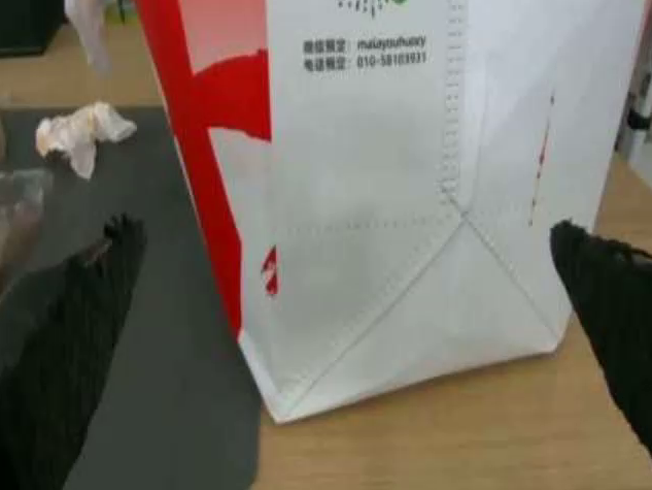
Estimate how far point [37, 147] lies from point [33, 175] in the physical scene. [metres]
Approximately 0.075 m.
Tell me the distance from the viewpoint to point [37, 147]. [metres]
Looks like 0.483 m.
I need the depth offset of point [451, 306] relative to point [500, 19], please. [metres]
By about 0.052 m.
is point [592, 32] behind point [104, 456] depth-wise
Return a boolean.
False
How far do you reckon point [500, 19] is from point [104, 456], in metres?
Roughly 0.279 m in a straight line.
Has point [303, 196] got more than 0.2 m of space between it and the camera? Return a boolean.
True
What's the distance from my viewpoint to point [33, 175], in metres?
Around 0.421 m.
